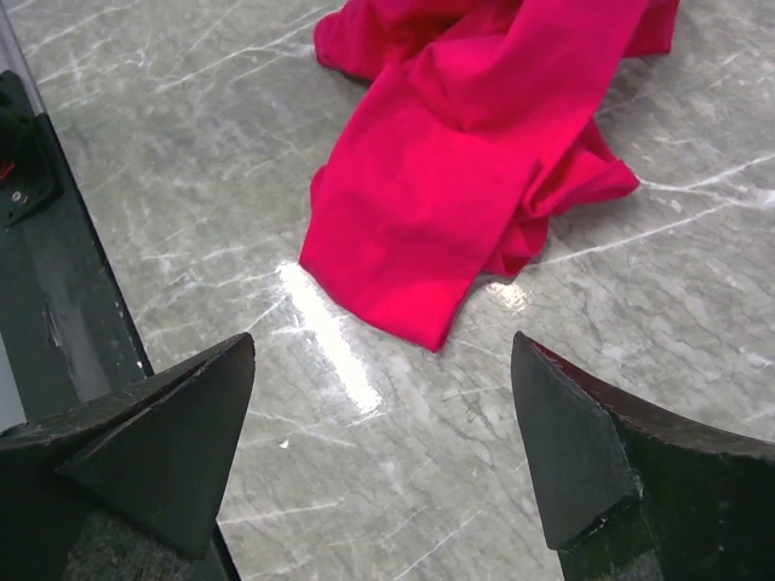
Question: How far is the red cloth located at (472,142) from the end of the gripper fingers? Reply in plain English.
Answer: It measures 20.3 centimetres.

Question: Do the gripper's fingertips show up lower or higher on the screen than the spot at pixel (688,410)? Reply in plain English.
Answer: The gripper's fingertips are higher in the picture.

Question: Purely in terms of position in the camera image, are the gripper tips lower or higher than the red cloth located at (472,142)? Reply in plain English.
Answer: The gripper tips are lower in the camera image.

